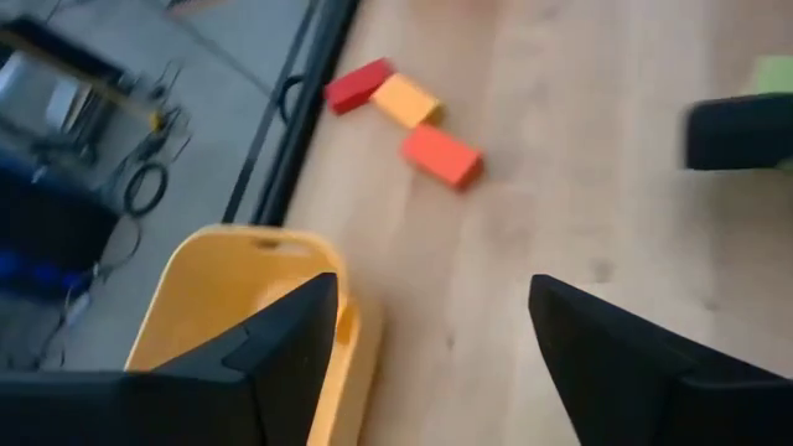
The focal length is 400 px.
gripper tip distance to the yellow bin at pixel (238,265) ... 22.1 centimeters
vertical TCP jog to the green block in wrist frame ... up 6.3 centimeters
the green block distance from viewpoint ... 21.8 centimeters
